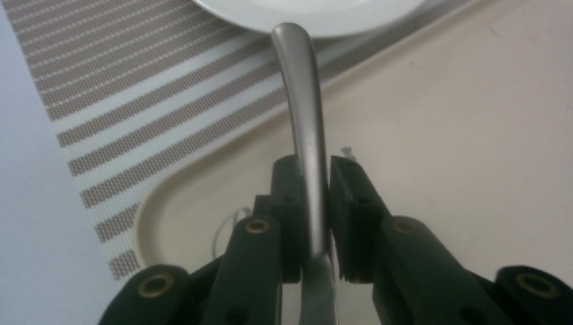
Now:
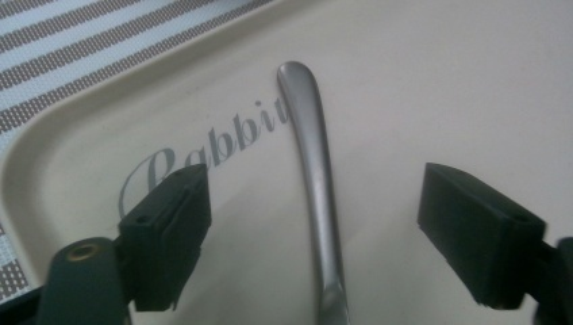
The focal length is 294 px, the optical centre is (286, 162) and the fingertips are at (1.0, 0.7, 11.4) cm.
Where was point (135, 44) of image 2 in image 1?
[212, 115]
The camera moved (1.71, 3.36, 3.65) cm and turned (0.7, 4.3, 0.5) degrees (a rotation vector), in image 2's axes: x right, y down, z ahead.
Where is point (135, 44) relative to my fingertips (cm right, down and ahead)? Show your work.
Match in image 1: (212, 115)
Lens distortion: small
With the camera's turn undone = (212, 115) rotated by (-0.7, -4.3, -0.5) degrees = (188, 118)
Disparity in y = 118 − 44 = 74 px
Pixels from centre = 118 − 162 = -44 px
Depth = (focal length × move down − pixels from centre × move ahead) ÷ disparity = (294 × 3.36 − (-44) × 3.65) ÷ 74 = (987.84 − (-160.6)) ÷ 74 = 1148.44 ÷ 74 = 15.5 cm
Right of the camera = (x − centre x) × depth ÷ focal length = (135 − 286) × 15.5 ÷ 294 = -8.0 cm
Down from the camera = (y − centre y) × depth ÷ focal length = (44 − 162) × 15.5 ÷ 294 = -6.2 cm
From the fingertips = (right, down, depth) − fingertips = (-8.0, -6.2, 15.5) − (1.0, 0.7, 11.4) = (-9.0, -6.9, 4.1) cm
Between the fingers? no
